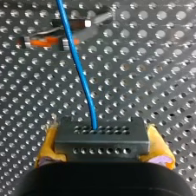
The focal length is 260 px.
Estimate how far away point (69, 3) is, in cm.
30.7
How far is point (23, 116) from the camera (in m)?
0.390
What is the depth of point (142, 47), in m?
0.303
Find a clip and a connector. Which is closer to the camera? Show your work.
Clip: at (55, 36), depth ~ 15.9 cm
Connector: at (100, 138), depth ~ 11.4 cm
Depths: 11.4 < 15.9
Closer to the camera: connector
